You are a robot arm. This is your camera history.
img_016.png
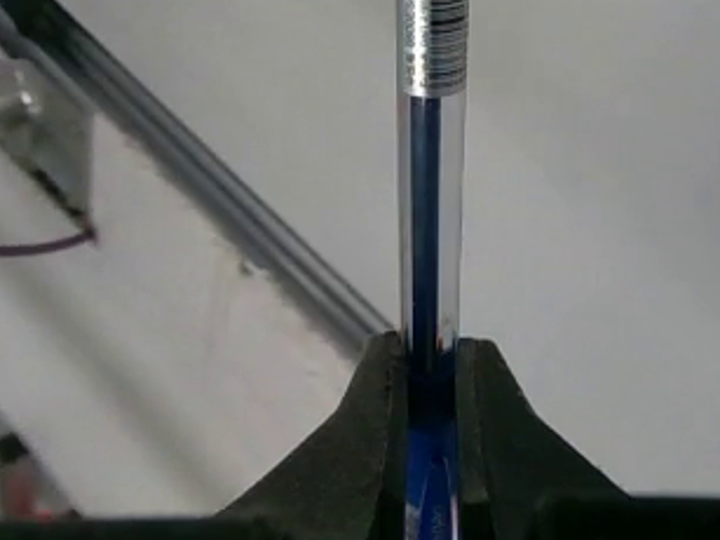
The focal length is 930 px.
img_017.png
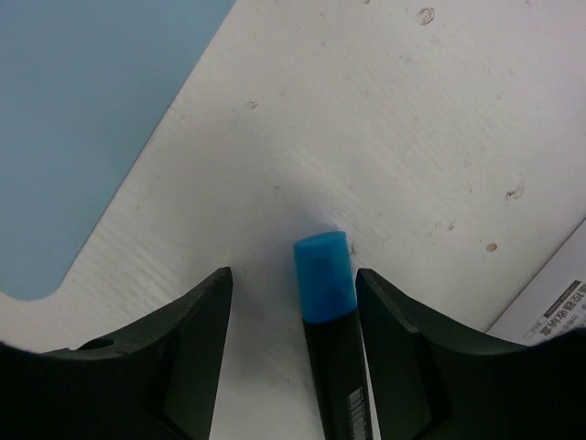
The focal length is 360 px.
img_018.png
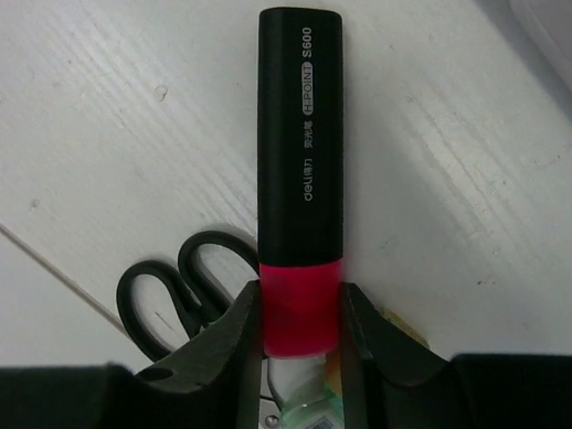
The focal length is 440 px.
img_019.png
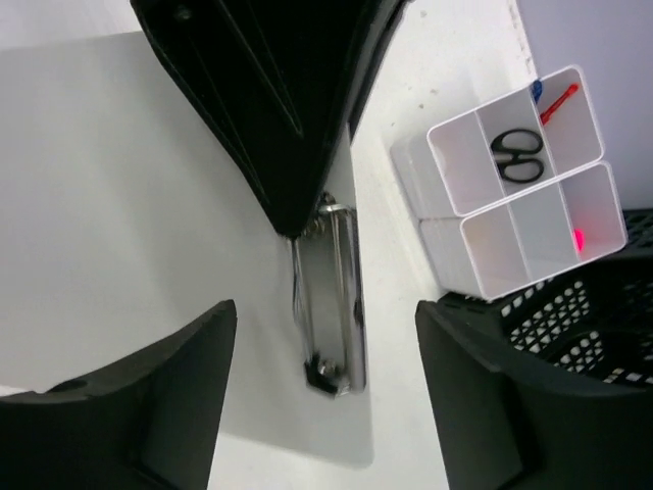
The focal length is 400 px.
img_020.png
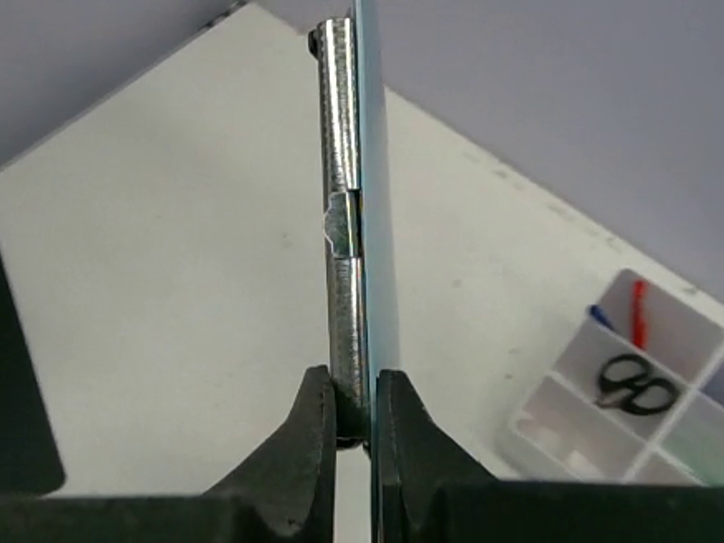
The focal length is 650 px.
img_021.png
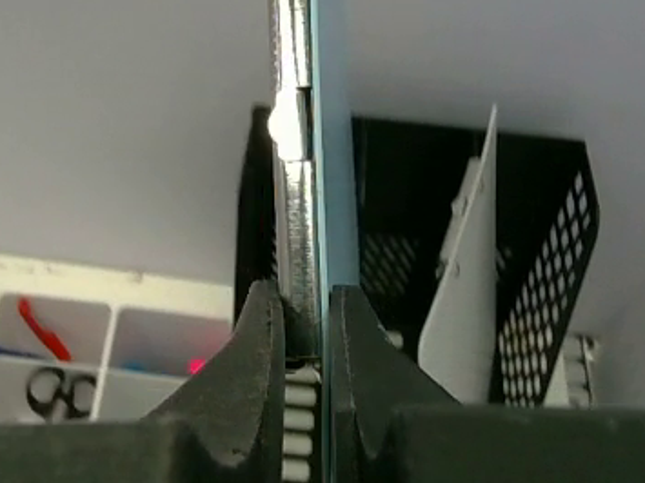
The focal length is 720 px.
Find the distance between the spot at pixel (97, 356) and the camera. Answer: 61 centimetres
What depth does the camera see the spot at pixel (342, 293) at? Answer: 13 centimetres
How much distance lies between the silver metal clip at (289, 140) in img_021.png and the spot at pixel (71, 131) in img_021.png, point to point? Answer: 52 centimetres
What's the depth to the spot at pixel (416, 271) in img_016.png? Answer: 12 centimetres
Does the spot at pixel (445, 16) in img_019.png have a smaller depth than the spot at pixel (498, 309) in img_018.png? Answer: No
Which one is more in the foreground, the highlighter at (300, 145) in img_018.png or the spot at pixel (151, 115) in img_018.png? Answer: The highlighter at (300, 145) in img_018.png
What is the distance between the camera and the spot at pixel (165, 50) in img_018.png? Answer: 14 centimetres
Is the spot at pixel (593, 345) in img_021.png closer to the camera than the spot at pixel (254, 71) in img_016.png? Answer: No
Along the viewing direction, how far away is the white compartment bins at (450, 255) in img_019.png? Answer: 44 centimetres
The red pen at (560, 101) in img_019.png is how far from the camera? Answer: 39 centimetres
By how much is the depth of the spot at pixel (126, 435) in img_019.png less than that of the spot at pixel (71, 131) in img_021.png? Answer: 53 centimetres
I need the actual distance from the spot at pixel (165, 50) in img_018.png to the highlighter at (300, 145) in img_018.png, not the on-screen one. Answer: 5 centimetres
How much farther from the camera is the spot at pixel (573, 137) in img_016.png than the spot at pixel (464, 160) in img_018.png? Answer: 18 centimetres
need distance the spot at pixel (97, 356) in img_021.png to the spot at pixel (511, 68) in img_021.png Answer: 41 centimetres
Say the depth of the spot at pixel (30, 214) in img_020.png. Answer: 69 centimetres
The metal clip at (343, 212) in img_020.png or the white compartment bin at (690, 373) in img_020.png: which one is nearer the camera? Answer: The metal clip
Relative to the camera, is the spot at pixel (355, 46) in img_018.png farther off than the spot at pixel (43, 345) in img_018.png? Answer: No
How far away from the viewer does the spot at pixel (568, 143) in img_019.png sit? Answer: 41 centimetres
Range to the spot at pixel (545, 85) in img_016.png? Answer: 31 centimetres
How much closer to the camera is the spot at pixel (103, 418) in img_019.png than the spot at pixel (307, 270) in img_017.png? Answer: 8 centimetres
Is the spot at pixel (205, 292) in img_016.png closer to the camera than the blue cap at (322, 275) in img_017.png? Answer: No
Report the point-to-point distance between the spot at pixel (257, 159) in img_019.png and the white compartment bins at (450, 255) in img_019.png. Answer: 34 centimetres
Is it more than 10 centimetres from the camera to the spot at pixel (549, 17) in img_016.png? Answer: Yes
